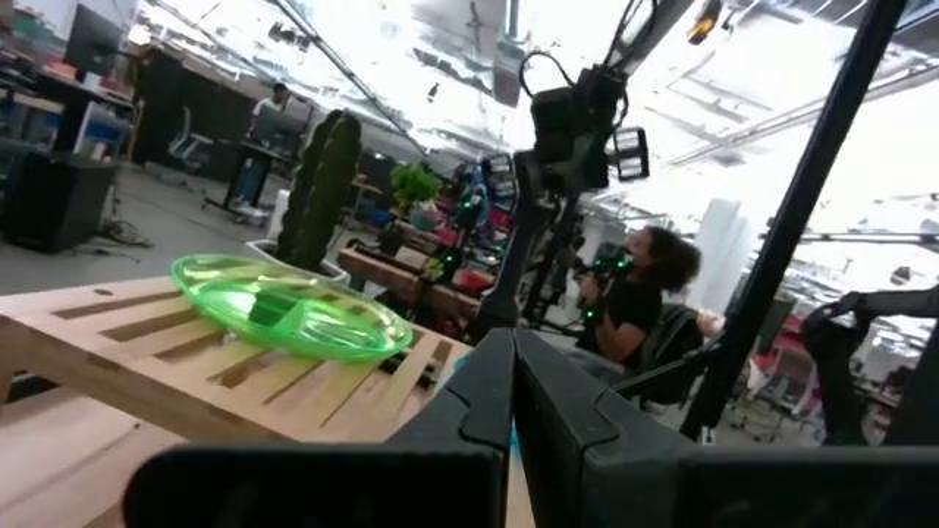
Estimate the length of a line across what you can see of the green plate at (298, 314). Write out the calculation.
Real span ≈ 15.1 cm
Opposite edges: (172, 274), (403, 347)
Span in the image = sqrt((403 - 172)^2 + (347 - 274)^2) = 242 px
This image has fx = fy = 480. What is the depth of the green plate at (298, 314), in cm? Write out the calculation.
Distance from the camera = focal length * real span / span in the image = 480 * 15.1 / 242 = 30.0 cm
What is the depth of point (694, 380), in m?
0.797
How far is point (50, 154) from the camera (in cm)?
294.3
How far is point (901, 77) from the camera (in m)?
3.338
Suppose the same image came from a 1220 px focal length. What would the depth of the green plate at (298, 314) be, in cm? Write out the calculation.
Distance from the camera = focal length * real span / span in the image = 1220 * 15.1 / 242 = 76.1 cm
